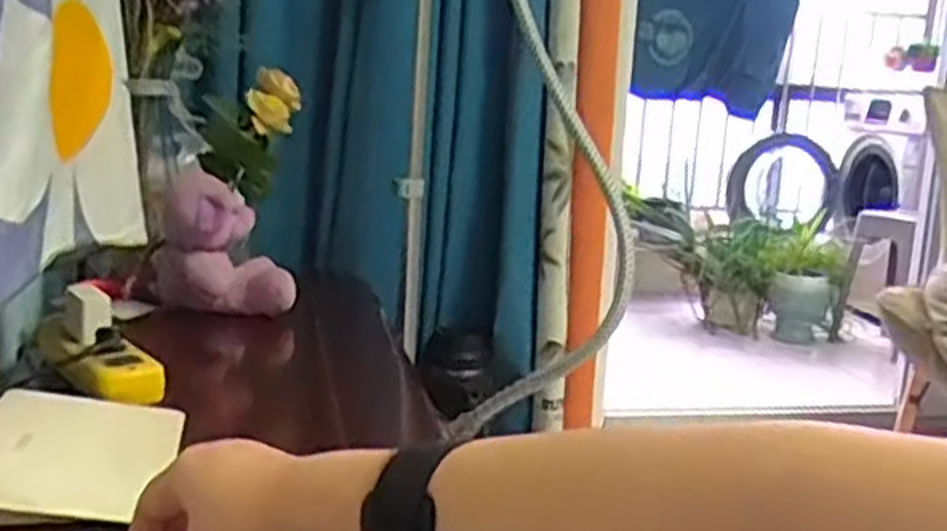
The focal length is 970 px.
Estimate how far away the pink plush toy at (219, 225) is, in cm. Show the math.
Edge pixels: (198, 165), (198, 310)
Actual size ~ 17.2 cm
Apparent size = 310 - 165 = 145 px
Depth = focal length * actual size / apparent size = 970 * 17.2 / 145 = 115.1 cm
